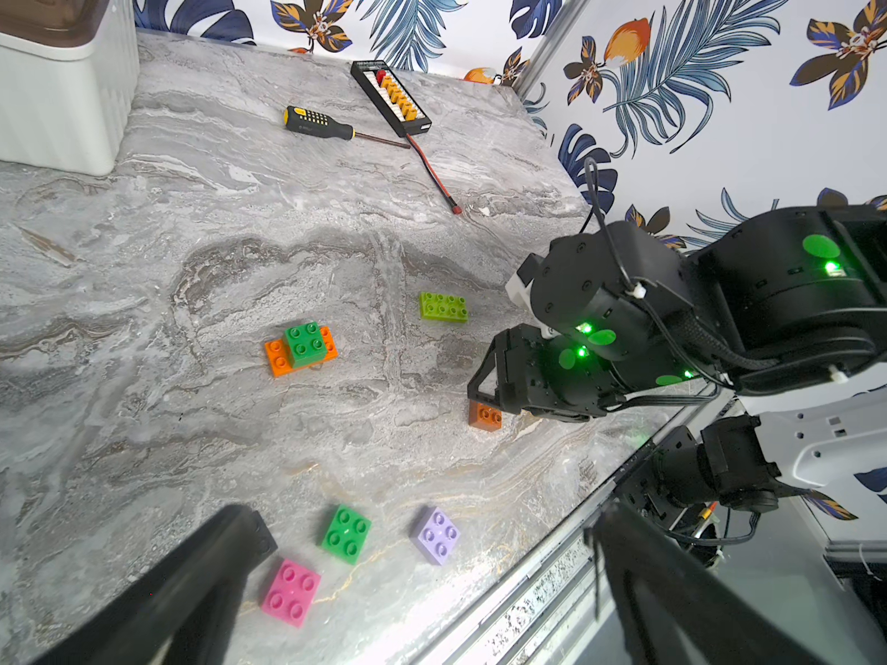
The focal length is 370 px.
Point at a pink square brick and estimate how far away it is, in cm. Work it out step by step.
Pixel: (294, 587)
Opposite edges: (272, 584), (311, 602)
Apparent span = sqrt((311 - 272)^2 + (602 - 584)^2) = 43 px
Real span ≈ 3.2 cm
Depth = focal length * real span / apparent span = 370 * 3.2 / 43 = 27.5 cm
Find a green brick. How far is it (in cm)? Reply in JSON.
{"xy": [345, 536], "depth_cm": 30.5}
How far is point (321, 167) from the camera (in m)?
0.491
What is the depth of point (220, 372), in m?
0.334
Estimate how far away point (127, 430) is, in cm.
28.8
